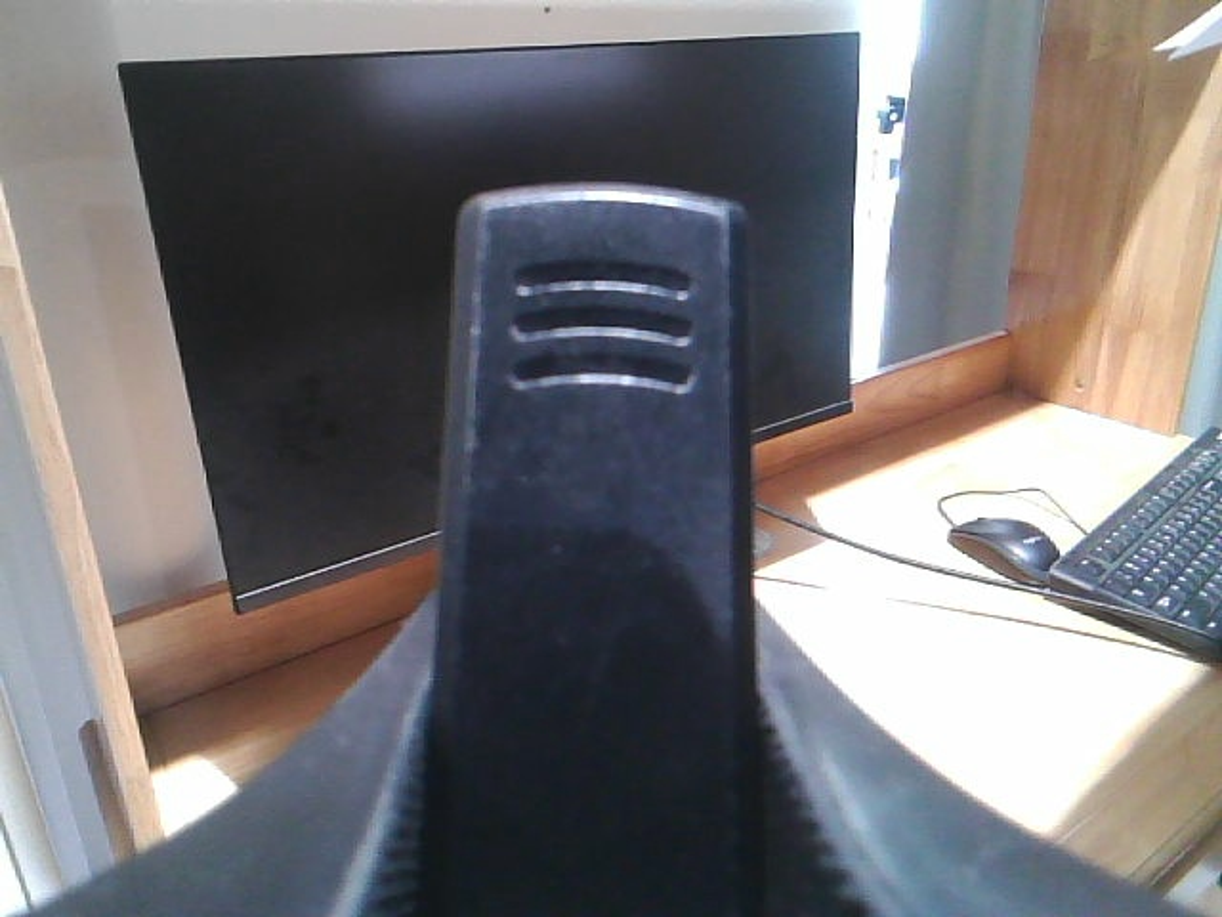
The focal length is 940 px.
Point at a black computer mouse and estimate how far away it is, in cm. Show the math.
Pixel: (1001, 547)
Edge pixels: (965, 524), (1051, 566)
Span in pixels = sqrt((1051 - 965)^2 + (566 - 524)^2) = 96 px
Physical span: about 8.3 cm
Depth = focal length * physical span / span in pixels = 940 * 8.3 / 96 = 81.3 cm
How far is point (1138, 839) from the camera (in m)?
0.532
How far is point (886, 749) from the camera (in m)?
0.085
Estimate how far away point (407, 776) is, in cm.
8.3
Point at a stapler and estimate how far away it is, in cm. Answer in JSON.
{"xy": [598, 478], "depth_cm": 10.3}
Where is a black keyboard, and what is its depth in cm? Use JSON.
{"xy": [1161, 554], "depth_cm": 77.2}
